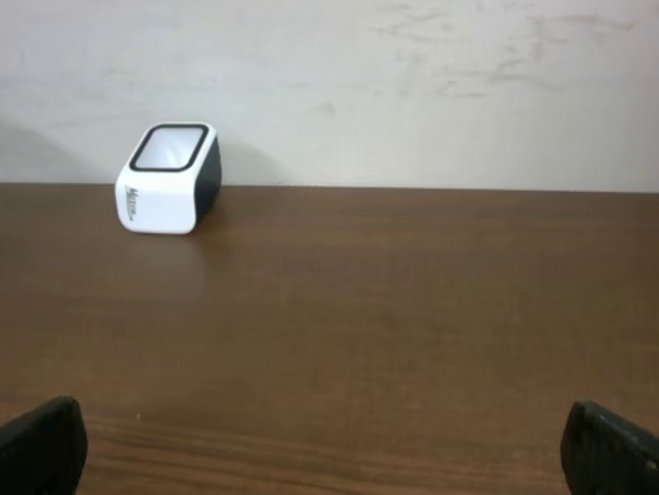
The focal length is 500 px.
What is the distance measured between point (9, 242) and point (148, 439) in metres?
0.353

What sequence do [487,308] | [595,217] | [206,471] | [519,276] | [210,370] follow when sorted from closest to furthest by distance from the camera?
[206,471]
[210,370]
[487,308]
[519,276]
[595,217]

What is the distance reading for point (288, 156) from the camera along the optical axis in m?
0.628

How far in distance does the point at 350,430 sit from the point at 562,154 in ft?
1.460

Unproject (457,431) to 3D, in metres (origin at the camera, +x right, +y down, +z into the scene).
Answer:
(0.078, 0.112, 0.302)

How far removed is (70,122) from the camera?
0.638m

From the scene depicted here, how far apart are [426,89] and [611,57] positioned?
0.196 meters

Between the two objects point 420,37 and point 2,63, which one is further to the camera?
point 2,63

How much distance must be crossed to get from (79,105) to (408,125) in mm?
419

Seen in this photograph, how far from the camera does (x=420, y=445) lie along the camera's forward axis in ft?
0.970

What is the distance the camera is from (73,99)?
24.51 inches

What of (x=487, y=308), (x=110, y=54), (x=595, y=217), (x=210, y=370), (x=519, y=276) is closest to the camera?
(x=210, y=370)

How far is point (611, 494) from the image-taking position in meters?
0.081

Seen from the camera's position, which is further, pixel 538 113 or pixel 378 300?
pixel 538 113

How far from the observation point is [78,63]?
0.600 meters

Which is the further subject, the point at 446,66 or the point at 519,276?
the point at 446,66

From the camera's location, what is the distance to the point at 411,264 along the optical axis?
47.0 centimetres

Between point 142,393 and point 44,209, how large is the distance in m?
0.380

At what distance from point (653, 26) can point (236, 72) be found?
1.493ft

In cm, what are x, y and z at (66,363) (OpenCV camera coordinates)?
(-19.7, 8.7, 36.5)

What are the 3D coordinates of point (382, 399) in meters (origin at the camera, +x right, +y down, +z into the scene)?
(0.035, 0.100, 0.327)

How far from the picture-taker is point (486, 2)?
521mm

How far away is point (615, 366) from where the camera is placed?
1.133ft
